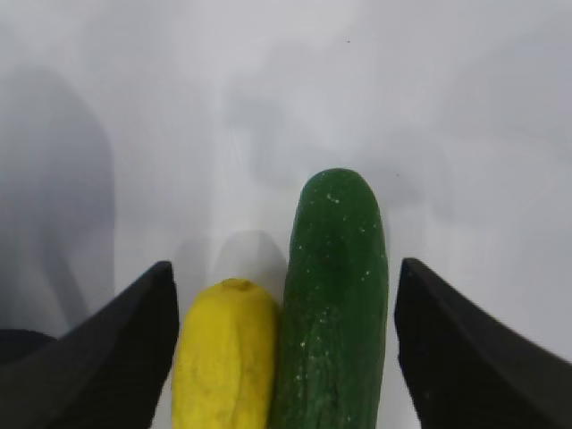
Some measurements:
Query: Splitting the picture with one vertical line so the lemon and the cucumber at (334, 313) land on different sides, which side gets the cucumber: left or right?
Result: right
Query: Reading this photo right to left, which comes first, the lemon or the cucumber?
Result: the cucumber
